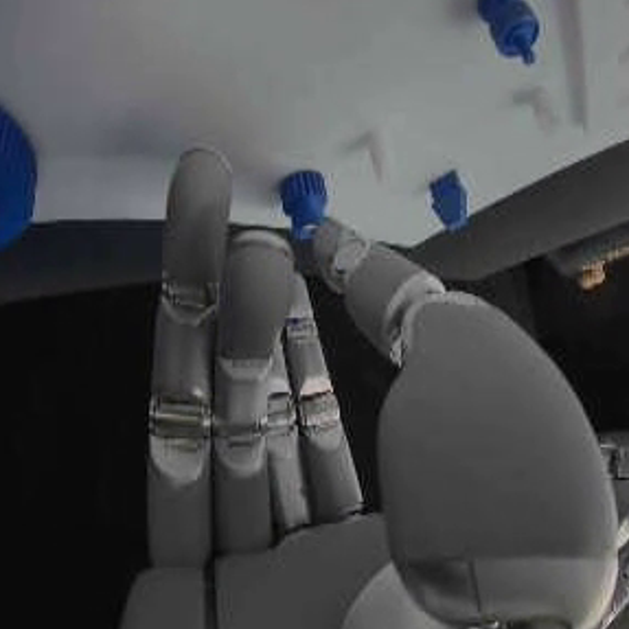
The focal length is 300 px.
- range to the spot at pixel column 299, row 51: 7.4 cm
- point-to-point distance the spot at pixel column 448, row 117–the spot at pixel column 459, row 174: 5.5 cm
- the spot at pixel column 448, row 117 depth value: 10.7 cm
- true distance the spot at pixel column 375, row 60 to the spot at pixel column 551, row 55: 6.8 cm
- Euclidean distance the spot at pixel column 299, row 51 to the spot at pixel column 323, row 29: 0.9 cm
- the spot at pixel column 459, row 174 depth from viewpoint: 15.4 cm
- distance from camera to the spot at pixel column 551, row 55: 7.1 cm
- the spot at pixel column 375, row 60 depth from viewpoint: 8.0 cm
